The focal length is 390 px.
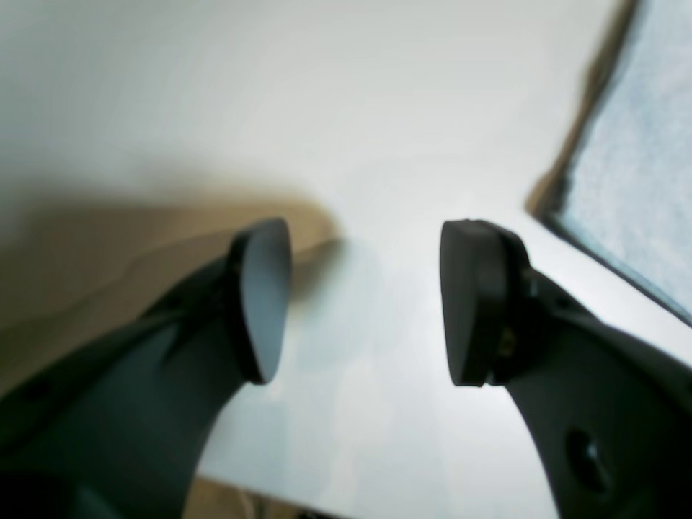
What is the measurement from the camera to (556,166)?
17.5 centimetres

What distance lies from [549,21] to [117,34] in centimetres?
18.4

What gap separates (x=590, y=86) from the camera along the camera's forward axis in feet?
0.599

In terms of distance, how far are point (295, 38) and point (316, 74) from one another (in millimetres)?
16

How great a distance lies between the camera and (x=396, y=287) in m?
0.153

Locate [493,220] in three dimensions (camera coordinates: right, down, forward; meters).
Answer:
(0.064, -0.017, 0.166)

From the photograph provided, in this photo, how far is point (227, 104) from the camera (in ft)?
0.476

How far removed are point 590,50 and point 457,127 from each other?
3.44 inches

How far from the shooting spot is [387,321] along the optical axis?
0.498 feet

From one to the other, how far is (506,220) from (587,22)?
114 mm

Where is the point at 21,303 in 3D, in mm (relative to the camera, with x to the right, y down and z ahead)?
(-99, 14, 125)

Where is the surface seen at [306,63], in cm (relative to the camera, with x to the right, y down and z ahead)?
(-1.5, -7.6, 15.3)

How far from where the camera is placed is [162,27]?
0.143 m

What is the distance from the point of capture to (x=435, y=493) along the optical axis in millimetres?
152

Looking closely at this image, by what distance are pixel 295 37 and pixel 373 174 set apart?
6.0cm

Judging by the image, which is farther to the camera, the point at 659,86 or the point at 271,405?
the point at 659,86

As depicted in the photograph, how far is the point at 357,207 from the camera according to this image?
153mm

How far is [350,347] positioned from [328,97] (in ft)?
0.318

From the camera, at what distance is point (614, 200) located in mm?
182

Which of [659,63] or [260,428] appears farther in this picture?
[659,63]
